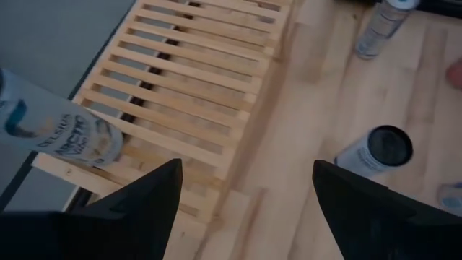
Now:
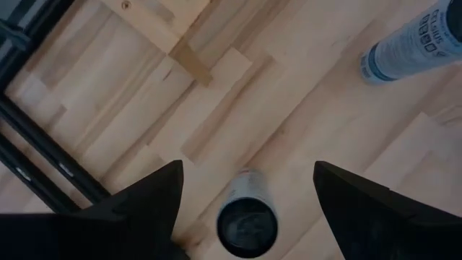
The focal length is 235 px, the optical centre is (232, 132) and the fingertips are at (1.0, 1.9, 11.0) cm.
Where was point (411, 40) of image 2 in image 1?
[358, 163]
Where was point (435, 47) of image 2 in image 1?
[374, 168]
